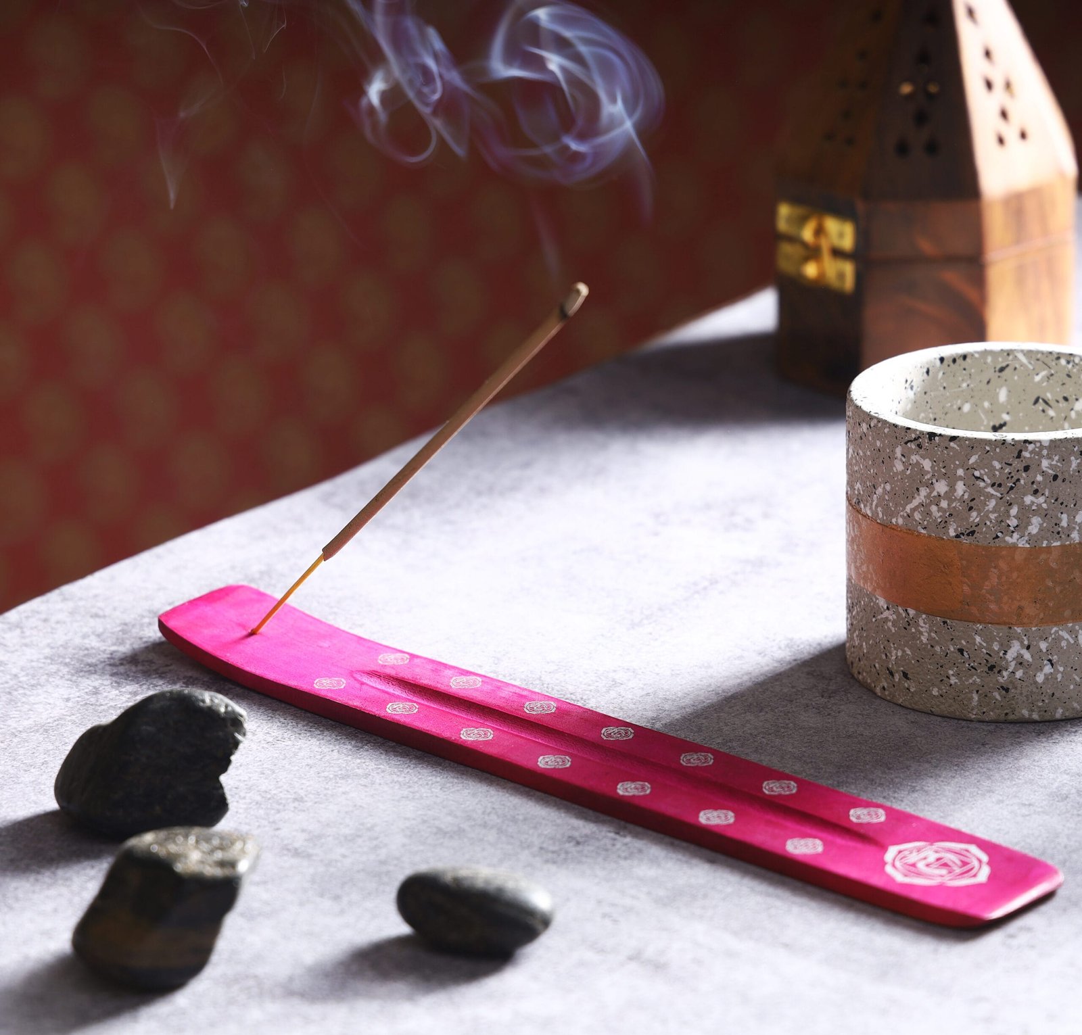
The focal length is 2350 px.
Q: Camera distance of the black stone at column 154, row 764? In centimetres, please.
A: 55.8 cm
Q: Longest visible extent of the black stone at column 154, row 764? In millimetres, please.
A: 48 mm
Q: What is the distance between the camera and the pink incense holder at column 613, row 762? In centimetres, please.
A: 58.9 cm
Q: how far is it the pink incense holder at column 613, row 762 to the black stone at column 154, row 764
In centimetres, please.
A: 11.4 cm
